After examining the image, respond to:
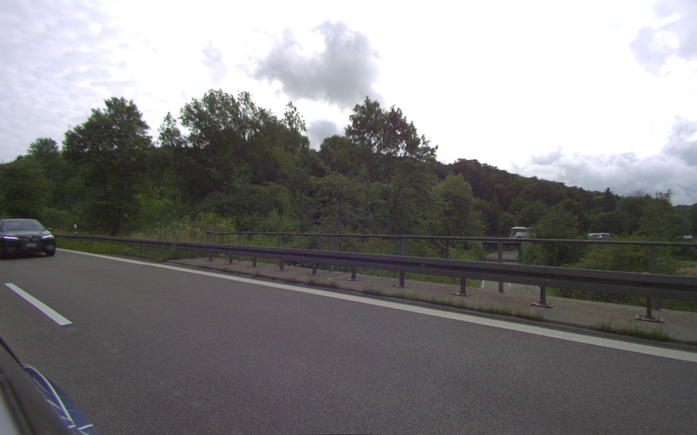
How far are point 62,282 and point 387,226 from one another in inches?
1083

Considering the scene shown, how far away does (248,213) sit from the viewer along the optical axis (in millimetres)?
26927

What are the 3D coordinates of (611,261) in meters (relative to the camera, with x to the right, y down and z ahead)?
(22.56, 3.68, 30.42)

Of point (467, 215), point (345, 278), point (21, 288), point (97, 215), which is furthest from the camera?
point (467, 215)

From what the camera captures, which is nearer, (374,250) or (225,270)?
(225,270)

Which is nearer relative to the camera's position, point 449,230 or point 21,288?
point 21,288

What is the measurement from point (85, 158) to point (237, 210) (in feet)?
47.2

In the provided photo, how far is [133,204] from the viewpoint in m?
31.3

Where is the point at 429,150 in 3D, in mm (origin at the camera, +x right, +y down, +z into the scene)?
(9084, -6757, 38151)

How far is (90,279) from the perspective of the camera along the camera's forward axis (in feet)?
33.5

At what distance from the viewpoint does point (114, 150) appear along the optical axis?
99.2 ft

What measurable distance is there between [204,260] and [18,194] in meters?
47.7

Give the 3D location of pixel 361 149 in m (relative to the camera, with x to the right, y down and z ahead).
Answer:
(1.93, -6.81, 37.78)

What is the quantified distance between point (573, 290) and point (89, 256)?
20.2 metres

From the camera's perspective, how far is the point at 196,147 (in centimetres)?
3693

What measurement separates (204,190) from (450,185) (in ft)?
105

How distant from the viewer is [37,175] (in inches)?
1880

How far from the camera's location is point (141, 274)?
10.9 meters

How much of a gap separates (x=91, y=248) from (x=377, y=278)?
15.7 metres

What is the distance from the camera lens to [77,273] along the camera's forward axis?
11.2 meters

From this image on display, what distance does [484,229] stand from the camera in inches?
2020

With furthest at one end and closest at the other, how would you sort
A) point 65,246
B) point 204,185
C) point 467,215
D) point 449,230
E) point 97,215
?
point 467,215
point 449,230
point 204,185
point 97,215
point 65,246
